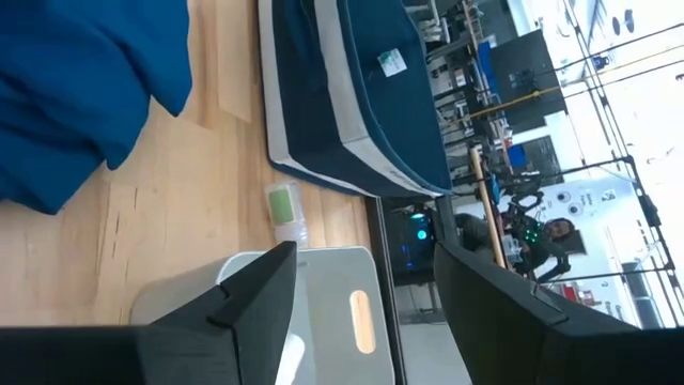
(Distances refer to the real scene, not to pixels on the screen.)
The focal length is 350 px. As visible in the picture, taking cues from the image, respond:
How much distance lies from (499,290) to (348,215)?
1.404 feet

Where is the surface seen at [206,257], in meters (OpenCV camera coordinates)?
(-0.104, 0.050, 0.273)

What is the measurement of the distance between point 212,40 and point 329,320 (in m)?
0.299

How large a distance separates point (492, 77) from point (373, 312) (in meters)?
3.186

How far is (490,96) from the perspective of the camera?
3073 millimetres

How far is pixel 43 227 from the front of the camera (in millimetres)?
185

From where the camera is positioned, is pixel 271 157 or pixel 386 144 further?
pixel 271 157

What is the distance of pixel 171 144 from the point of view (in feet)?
0.865

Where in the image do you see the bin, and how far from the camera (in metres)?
(353,96), 0.287 metres

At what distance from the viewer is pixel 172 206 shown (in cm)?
25.4

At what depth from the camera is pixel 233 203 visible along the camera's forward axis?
0.308 m

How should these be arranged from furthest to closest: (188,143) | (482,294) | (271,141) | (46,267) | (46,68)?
(271,141)
(188,143)
(46,267)
(46,68)
(482,294)

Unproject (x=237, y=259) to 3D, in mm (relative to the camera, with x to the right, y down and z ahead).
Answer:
(-56, 36, 193)

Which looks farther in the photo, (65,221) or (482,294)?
(65,221)

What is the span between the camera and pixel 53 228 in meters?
0.189

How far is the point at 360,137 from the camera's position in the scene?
28.8 centimetres

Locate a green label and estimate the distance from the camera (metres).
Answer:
[284,209], 0.327 metres

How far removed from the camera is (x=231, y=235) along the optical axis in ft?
0.976
